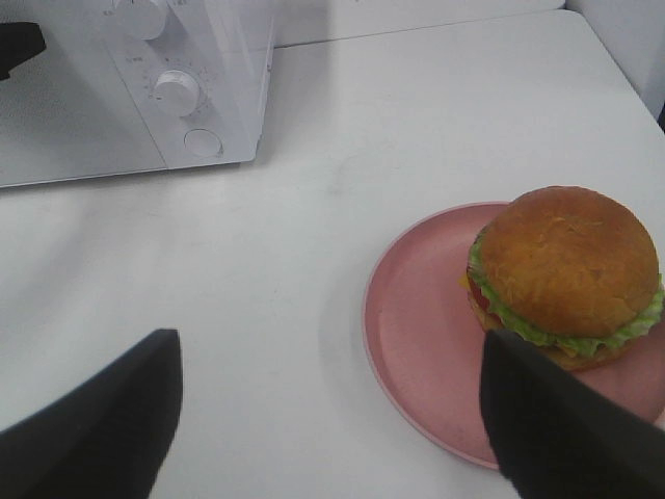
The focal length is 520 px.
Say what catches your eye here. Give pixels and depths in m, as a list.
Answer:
- burger [567, 272]: 0.302 m
- pink plate [416, 344]: 0.382 m

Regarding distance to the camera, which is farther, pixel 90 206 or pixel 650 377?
pixel 90 206

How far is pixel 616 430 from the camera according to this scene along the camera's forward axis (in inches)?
3.07

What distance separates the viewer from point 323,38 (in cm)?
71.1

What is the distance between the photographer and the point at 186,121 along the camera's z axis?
492mm

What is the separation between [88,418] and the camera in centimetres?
7.8

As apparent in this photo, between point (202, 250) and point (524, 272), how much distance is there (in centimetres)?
28.9

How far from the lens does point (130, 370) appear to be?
94mm

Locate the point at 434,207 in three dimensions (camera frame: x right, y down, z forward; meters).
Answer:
(0.094, -0.021, 0.477)

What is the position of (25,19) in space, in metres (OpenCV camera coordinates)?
(-0.244, -0.168, 0.416)

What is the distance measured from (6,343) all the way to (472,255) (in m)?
0.387

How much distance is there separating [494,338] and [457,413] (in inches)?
10.02

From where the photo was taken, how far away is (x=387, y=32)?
0.701m

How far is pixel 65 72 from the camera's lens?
453mm

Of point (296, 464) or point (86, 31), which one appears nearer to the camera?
point (296, 464)

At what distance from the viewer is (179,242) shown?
0.492m

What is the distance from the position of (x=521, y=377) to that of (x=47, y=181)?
0.570 m
